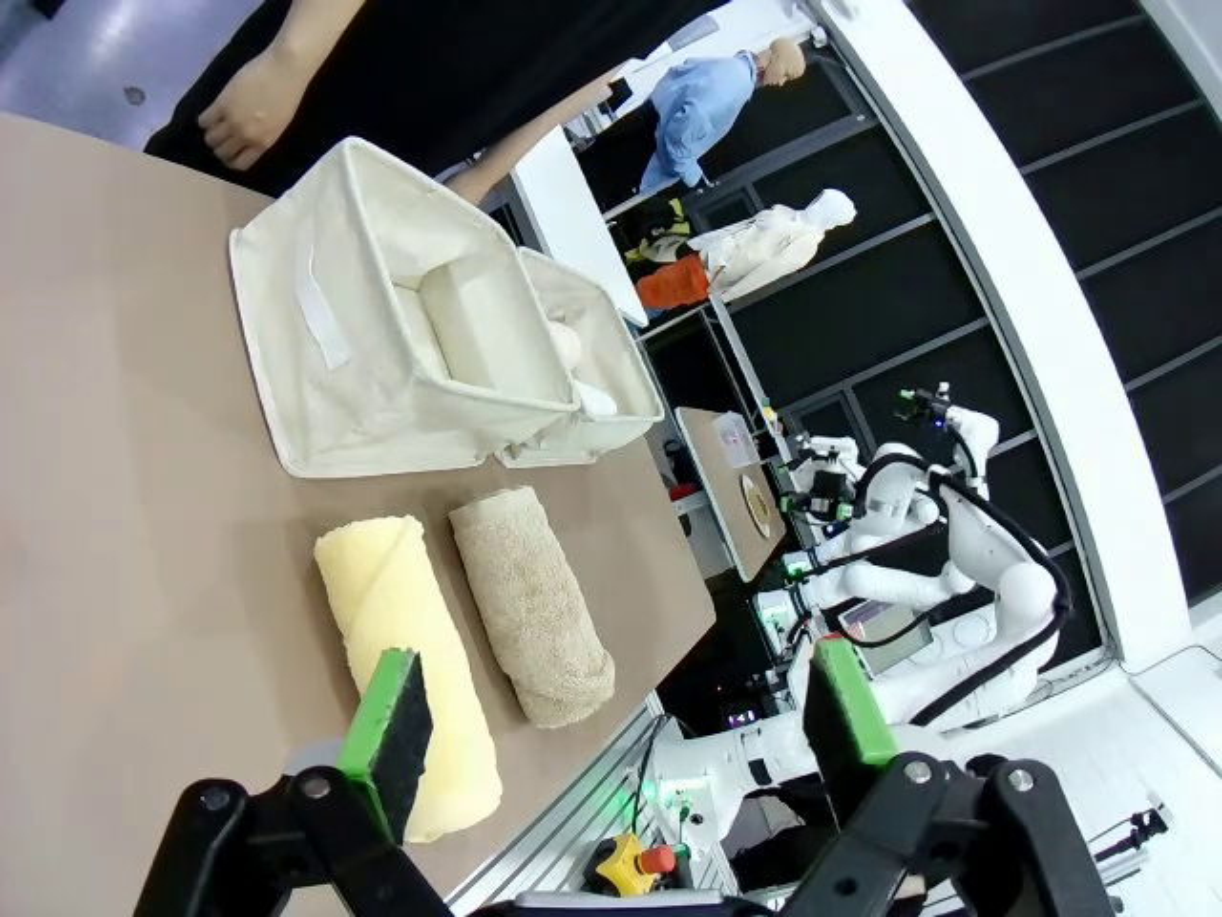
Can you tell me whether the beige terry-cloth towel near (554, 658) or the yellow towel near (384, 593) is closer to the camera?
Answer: yellow towel
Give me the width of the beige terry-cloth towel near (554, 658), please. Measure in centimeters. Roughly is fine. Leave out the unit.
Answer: 9
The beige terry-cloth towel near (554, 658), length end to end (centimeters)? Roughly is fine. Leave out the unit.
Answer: 20
